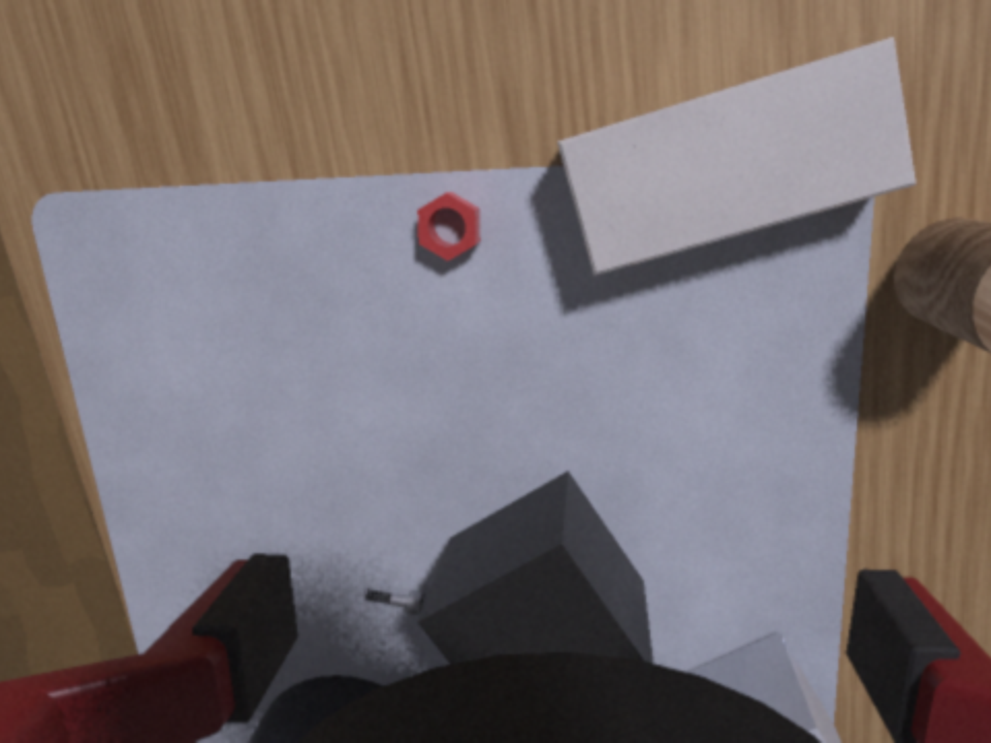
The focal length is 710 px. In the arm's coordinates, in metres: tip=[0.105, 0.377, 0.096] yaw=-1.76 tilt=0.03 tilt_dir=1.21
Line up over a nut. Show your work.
Nut: at (430, 234)
Where the gripper would land: (580, 406)
Offset right in the image ≈ -0.043 m
Offset up in the image ≈ 0.052 m
Image right, in the arm's axes = (cos(yaw), sin(yaw)) = (cos(-1.76), sin(-1.76)) = (-0.188, -0.982)
Image up, in the arm's axes = (-sin(yaw), cos(yaw)) = (0.982, -0.188)
Move = offset right · image right + offset up · image up = -0.043 · (-0.188, -0.982) + 0.052 · (0.982, -0.188) = (0.059, 0.032) m
Target = tip + move = (0.105, 0.377) + (0.059, 0.032) = (0.164, 0.409) m
Length of the move = √(0.059² + 0.032²) = 0.067 m
Lined up to begin with (within 0.02 m)? 0.067 ≥ 0.02, so no
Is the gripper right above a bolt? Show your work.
Bolt: at (397, 599)
Where the gripper would land: (580, 406)
Offset right in the image ≈ -0.059 m
Offset up in the image ≈ -0.068 m
Image right, in the arm's axes = (cos(yaw), sin(yaw)) = (cos(-1.76), sin(-1.76)) = (-0.188, -0.982)
Image up, in the arm's axes = (-sin(yaw), cos(yaw)) = (0.982, -0.188)
Move = offset right · image right + offset up · image up = -0.059 · (-0.188, -0.982) + (-0.068) · (0.982, -0.188) = (-0.056, 0.071) m
Target = tip + move = (0.105, 0.377) + (-0.056, 0.071) = (0.049, 0.448) m
Length of the move = √((-0.056)² + 0.071²) = 0.090 m
Lined up (within 0.02 m)? 0.090 ≥ 0.02, so no
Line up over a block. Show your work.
Block: at (537, 583)
Where the gripper would land: (580, 406)
Offset right in the image ≈ -0.010 m
Offset up in the image ≈ -0.032 m
Image right, in the arm's axes = (cos(yaw), sin(yaw)) = (cos(-1.76), sin(-1.76)) = (-0.188, -0.982)
Image up, in the arm's axes = (-sin(yaw), cos(yaw)) = (0.982, -0.188)
Move = offset right · image right + offset up · image up = -0.010 · (-0.188, -0.982) + (-0.032) · (0.982, -0.188) = (-0.030, 0.016) m
Target = tip + move = (0.105, 0.377) + (-0.030, 0.016) = (0.075, 0.393) m
Length of the move = √((-0.030)² + 0.016²) = 0.034 m
Lined up to begin with (within 0.02 m)? 0.034 ≥ 0.02, so no
